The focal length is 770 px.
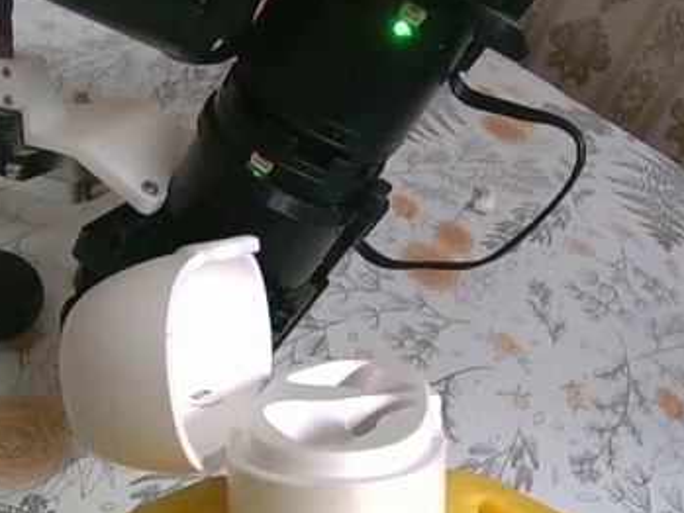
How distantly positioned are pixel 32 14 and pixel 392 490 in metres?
0.559

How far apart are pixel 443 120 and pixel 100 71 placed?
270mm

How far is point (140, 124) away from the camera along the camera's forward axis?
0.855 feet

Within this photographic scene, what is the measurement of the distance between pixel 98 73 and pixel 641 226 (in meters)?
0.421

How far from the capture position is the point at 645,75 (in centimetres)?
74.9

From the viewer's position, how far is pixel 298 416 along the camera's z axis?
75mm

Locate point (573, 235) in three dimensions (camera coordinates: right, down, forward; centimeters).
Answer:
(16.6, -1.5, 55.5)

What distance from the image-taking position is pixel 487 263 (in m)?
0.496

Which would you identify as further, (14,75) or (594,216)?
(594,216)

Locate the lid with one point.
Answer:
(163, 380)

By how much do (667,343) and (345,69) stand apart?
0.378m

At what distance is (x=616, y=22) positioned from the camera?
746 mm

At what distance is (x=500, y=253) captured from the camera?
0.502 m

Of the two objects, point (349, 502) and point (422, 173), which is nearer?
point (349, 502)

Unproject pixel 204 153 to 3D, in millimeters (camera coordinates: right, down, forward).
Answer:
(-42, -31, 229)

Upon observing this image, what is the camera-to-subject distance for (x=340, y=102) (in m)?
0.206

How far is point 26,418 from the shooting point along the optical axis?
0.313 metres

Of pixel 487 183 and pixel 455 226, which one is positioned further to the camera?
pixel 487 183
